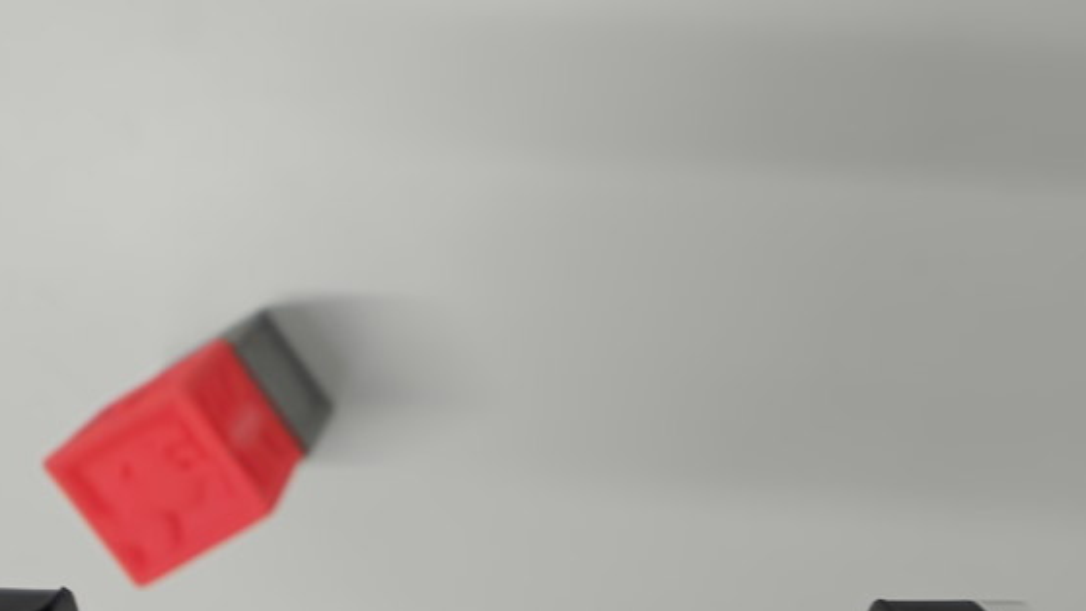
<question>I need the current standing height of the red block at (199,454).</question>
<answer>I'd say 10.5 cm.</answer>
